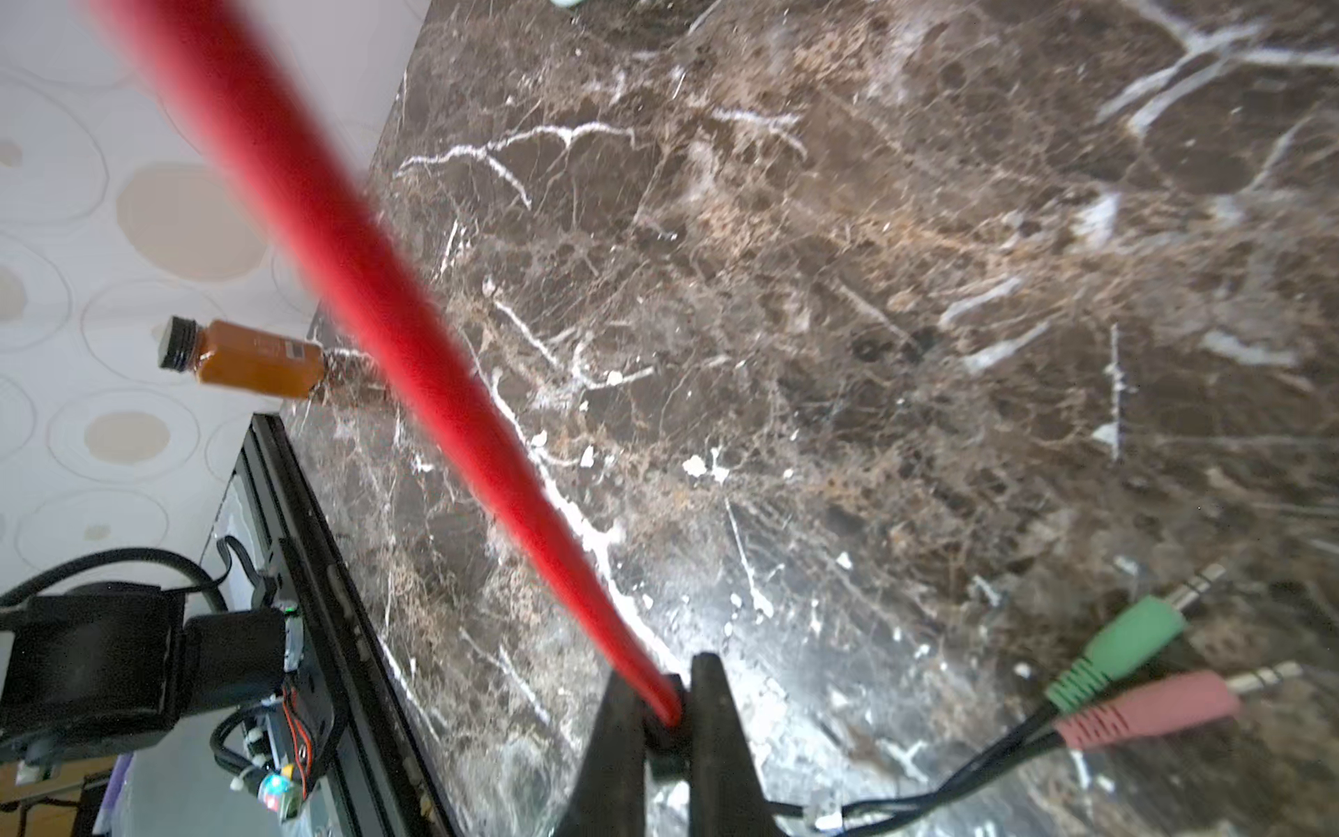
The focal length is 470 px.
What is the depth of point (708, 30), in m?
0.238
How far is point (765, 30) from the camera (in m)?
0.217
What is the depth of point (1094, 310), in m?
0.132
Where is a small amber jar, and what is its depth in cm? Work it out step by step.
Location: (234, 356)
Edges: (237, 387), (248, 328)
Apparent size = √((248 - 237)² + (387 - 328)²) = 60 px
True size ≈ 5.0 cm
Depth = focal length · true size / apparent size = 470 · 5.0 / 60 = 39.2 cm
